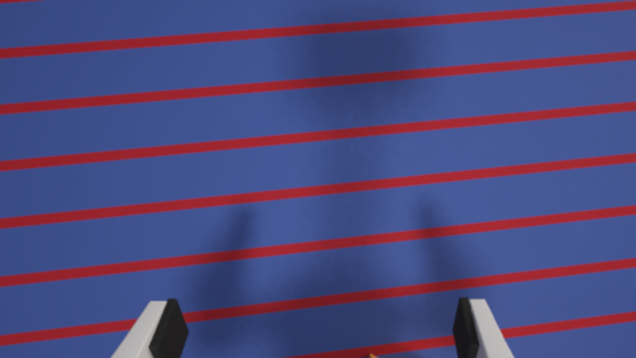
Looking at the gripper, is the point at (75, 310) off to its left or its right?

Left

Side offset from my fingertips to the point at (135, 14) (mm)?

Left 99 millimetres

